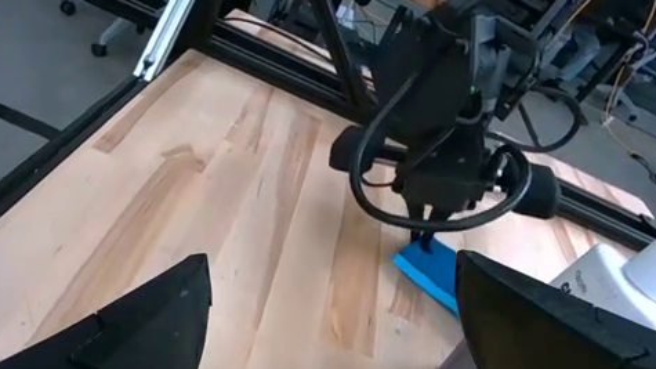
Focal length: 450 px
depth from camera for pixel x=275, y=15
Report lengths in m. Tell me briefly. The estimated depth of pixel x=275, y=15 from the camera is 1.602 m.
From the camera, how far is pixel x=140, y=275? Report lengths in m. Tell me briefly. Pixel x=140, y=275 is at a depth of 0.294 m.
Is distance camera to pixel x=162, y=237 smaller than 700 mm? yes
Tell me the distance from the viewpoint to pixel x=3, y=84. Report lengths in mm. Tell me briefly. The distance from the camera to pixel x=3, y=84 is 1563 mm.
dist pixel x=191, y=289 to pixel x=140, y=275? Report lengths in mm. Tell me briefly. In the real scene, pixel x=191, y=289 and pixel x=140, y=275 are separated by 236 mm, point to point.
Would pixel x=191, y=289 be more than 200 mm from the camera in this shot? no
